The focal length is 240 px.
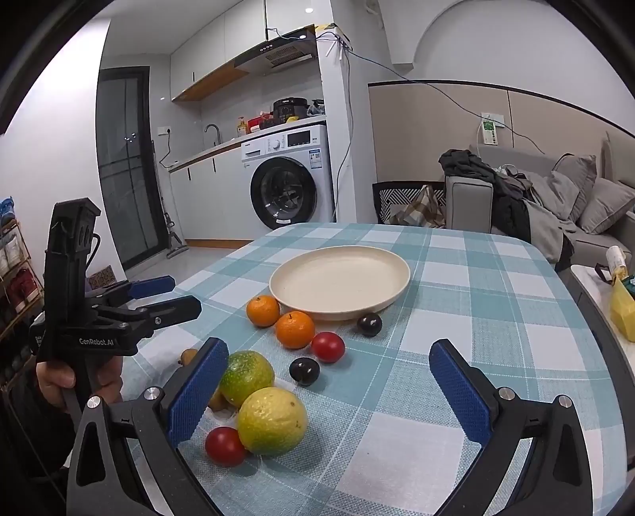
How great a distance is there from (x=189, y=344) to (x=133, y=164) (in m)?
2.466

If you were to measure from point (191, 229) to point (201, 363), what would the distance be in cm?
251.3

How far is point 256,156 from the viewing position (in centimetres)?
137.0

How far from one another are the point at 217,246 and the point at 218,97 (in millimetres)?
1626

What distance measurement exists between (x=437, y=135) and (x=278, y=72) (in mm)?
1441

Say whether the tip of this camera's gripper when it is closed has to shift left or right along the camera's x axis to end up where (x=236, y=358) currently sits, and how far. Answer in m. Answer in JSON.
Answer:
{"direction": "left", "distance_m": 0.075}

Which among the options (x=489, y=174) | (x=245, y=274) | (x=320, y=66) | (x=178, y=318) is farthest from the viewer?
(x=320, y=66)

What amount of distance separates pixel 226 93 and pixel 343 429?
109.18 inches

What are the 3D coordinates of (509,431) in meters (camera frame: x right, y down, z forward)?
(0.051, 0.044, 0.043)

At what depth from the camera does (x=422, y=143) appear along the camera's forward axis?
1440 mm

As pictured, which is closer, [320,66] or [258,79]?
[320,66]

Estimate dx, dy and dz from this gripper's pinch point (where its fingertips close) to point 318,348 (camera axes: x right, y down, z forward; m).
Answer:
(-0.011, 0.031, 0.089)

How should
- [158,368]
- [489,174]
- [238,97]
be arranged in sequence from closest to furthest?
[158,368] < [489,174] < [238,97]

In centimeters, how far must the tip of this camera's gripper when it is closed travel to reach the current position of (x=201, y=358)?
6.9

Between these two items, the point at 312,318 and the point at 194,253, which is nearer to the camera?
the point at 312,318

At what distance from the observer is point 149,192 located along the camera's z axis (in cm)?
183.5

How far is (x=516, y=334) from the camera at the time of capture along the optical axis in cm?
21.3

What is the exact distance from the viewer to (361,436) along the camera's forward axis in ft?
0.502

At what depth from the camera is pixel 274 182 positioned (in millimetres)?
1524

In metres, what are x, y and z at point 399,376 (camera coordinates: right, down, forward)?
(0.064, 0.092, 0.201)

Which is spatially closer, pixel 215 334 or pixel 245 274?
pixel 215 334

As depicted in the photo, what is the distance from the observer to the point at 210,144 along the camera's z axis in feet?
7.125

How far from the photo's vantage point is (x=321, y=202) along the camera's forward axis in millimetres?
1363

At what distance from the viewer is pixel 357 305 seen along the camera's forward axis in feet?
1.003

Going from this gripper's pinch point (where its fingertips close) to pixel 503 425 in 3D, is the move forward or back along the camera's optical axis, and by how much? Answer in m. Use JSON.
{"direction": "back", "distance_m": 0.082}

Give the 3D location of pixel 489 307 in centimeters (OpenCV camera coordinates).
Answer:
(20.8, 4.2, 26.4)

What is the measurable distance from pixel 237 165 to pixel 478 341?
1.804 meters
